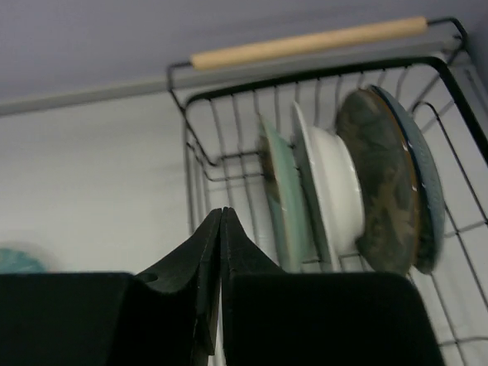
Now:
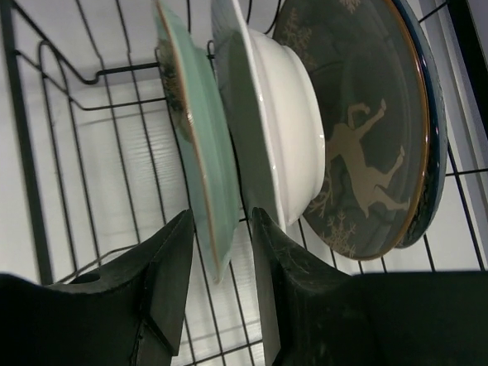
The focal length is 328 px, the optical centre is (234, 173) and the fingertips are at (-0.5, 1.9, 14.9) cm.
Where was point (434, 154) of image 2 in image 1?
[423, 198]
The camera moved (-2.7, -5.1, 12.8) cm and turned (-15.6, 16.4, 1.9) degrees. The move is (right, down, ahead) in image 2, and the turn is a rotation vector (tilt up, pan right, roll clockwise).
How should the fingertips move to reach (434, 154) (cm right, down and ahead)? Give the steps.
Match in image 1: (423, 198)
Lens distortion: small
Without the rotation = (423, 198) rotated by (15.6, -16.4, -1.9) degrees = (314, 105)
Disparity in x = 314 - 434 = -120 px
Pixels from centre = 314 - 234 = 80 px
Depth = (focal length · move right - pixels from centre · move ahead) / disparity = (328 · (-2.7) - 80 · 12.8) / (-120) = (-885.6 - 1024) / (-120) = -1909.6 / (-120) = 15.9 cm
Right of the camera = (x - centre x) · depth / focal length = (434 - 234) · 15.9 / 328 = 9.7 cm
Down from the camera = (y - centre y) · depth / focal length = (154 - 173) · 15.9 / 328 = -0.9 cm
From the fingertips = (right, down, depth) - fingertips = (9.7, -0.9, 15.9) - (-0.5, 1.9, 14.9) = (10.2, -2.8, 1.0) cm
Between the fingers? no
